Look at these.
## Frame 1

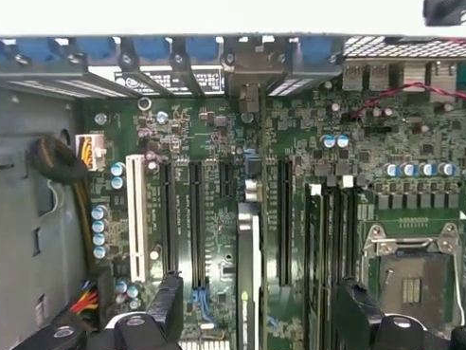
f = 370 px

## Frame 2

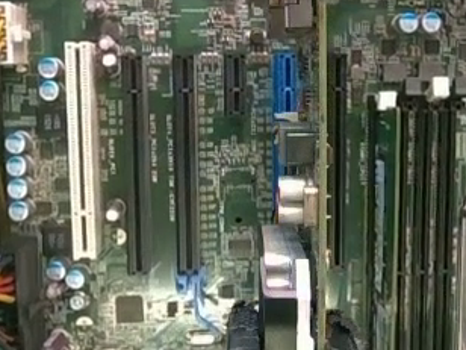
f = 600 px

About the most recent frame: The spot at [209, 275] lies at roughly 25.7 centimetres from the camera.
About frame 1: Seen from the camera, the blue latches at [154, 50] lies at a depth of 13.6 centimetres.
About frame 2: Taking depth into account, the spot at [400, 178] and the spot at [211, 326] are 10.3 centimetres apart.
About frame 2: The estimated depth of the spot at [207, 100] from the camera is 24.6 centimetres.
